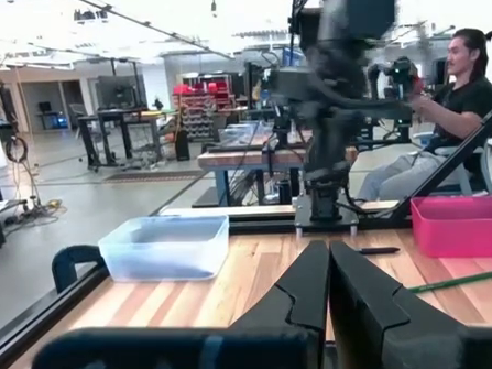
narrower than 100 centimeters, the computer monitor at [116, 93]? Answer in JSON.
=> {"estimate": true}
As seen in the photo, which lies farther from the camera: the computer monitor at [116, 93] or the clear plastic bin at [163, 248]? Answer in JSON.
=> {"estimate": "computer monitor"}
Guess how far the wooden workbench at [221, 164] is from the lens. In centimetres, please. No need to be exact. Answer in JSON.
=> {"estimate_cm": 175}
